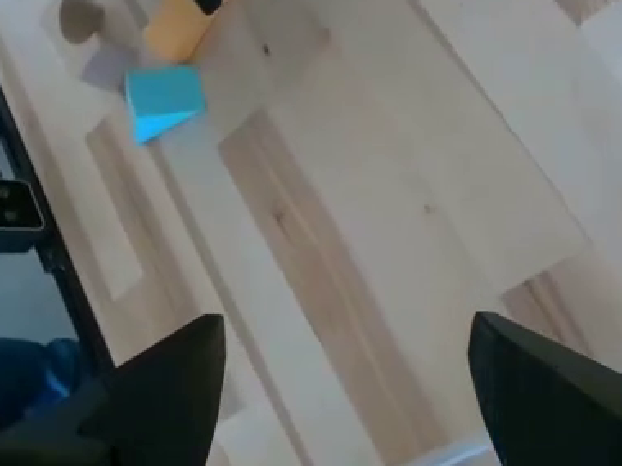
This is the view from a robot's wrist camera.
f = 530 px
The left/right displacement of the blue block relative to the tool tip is 9.0 cm left.
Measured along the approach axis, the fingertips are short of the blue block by 22.7 cm.
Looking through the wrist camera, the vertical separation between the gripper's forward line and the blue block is 3.3 cm up.
